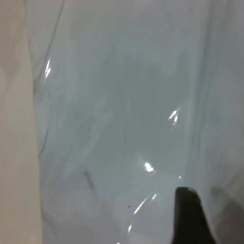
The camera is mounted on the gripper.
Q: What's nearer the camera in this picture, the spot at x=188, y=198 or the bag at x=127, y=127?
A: the spot at x=188, y=198
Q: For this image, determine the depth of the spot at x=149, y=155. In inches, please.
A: 7.2 in
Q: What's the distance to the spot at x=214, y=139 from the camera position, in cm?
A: 15.4 cm
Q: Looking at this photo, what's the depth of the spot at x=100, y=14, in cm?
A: 23.7 cm
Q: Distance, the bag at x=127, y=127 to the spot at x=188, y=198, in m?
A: 0.094 m
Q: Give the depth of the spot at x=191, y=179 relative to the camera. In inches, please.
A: 6.3 in
